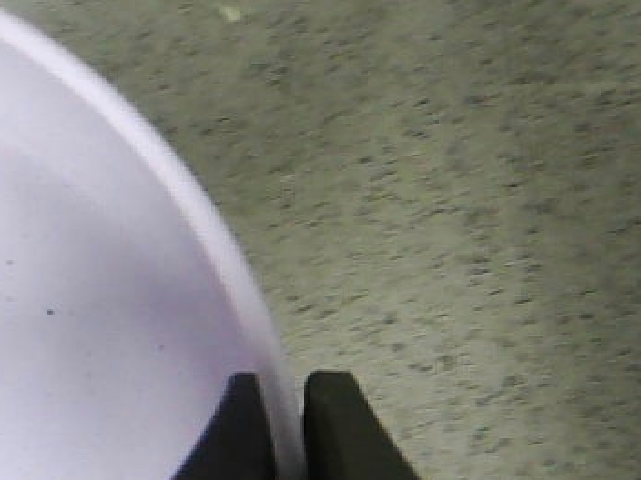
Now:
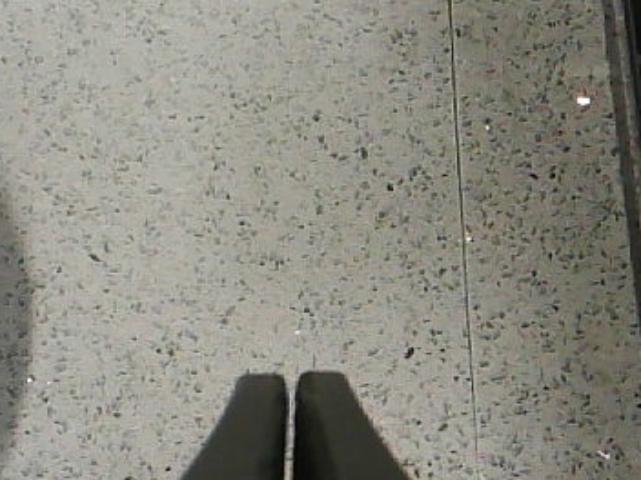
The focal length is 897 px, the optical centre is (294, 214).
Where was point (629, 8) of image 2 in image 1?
out of view
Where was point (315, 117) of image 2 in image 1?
[386, 321]
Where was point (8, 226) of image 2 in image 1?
hidden
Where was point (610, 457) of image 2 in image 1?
out of view
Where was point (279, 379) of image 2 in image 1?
on the gripper
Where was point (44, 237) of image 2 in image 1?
out of view
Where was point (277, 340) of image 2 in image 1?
out of view
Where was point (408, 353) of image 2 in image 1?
out of view
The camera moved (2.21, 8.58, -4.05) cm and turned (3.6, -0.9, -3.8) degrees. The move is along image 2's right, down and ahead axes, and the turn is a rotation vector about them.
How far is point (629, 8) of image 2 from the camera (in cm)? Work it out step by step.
Match in image 1: out of view, so can't triangulate
Estimated depth ≈ 31.8 cm
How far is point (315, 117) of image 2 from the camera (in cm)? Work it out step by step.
Match in image 1: (386, 321)
Lens distortion: small
With the camera's turn undone = (386, 321) rotated by (-3.6, 0.9, 3.8) degrees = (392, 385)
Disparity in y = 385 − 117 = 268 px
Pixels from centre = 385 − 214 = 171 px
Depth = (focal length × move down − pixels from centre × move ahead) / disparity = (897 × 8.58 − 171 × (-4.05)) / 268 = (7696.26 − (-692.55)) / 268 = 8388.81 / 268 = 31.3 cm
